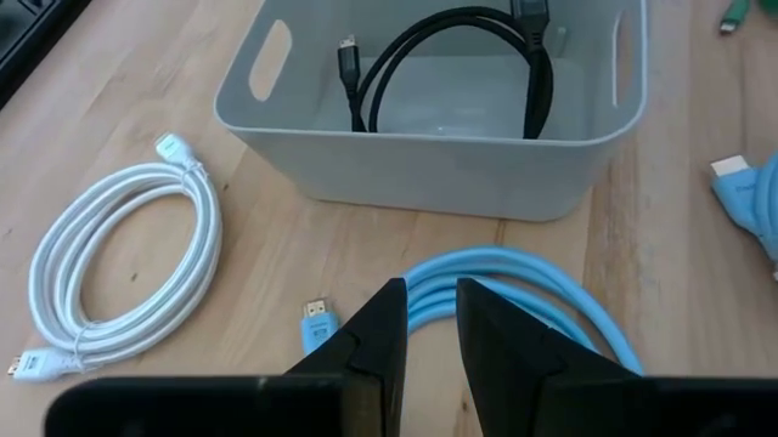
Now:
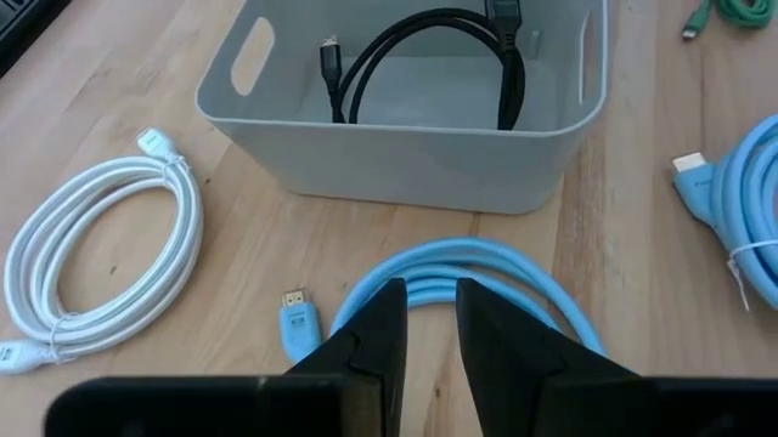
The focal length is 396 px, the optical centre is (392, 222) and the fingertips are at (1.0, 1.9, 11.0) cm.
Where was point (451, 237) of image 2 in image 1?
[476, 245]
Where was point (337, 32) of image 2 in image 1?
[355, 32]
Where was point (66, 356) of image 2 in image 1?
[90, 365]
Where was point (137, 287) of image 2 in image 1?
[159, 295]
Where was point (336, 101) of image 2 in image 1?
[355, 104]
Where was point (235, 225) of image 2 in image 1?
[253, 231]
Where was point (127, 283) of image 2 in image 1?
[148, 292]
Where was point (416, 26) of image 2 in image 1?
[437, 25]
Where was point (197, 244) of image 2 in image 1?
[217, 252]
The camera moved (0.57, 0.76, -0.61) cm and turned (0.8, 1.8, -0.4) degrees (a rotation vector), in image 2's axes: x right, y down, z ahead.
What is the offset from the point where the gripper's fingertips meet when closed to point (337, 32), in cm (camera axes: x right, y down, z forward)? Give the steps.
In image 1: (355, 32)
Lens distortion: small
Without the rotation = (355, 32) rotated by (-0.8, -1.8, 0.4) degrees = (344, 38)
Parallax in x = 344 - 337 = 7 px, too small to triangulate
Depth by eye ~ 29.5 cm
Right of the camera ~ -4.1 cm
Down from the camera ~ -14.4 cm
From the fingertips = (right, down, depth) - fingertips = (-4.1, -14.4, 29.5) - (1.0, 1.9, 11.0) = (-5.1, -16.3, 18.5) cm
Would closing now pinch that exact spot? no
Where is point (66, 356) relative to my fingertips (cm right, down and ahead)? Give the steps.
In image 1: (90, 365)
Lens distortion: small
Without the rotation = (90, 365) rotated by (-0.8, -1.8, 0.4) degrees = (67, 373)
Parallax in y = 373 - 356 = 17 px
Pixels from centre = 373 - 222 = 151 px
Depth = (focal length * move down - pixels from centre * move ahead) / parallax = (396 * 0.76 - 151 * (-0.61)) / 17 = (300.96 - (-92.11)) / 17 = 393.07 / 17 = 23.1 cm
Right of the camera ~ -19.3 cm
Down from the camera ~ 7.9 cm
From the fingertips = (right, down, depth) - fingertips = (-19.3, 7.9, 23.1) - (1.0, 1.9, 11.0) = (-20.3, 6.0, 12.1) cm
Would closing now pinch that exact spot? no
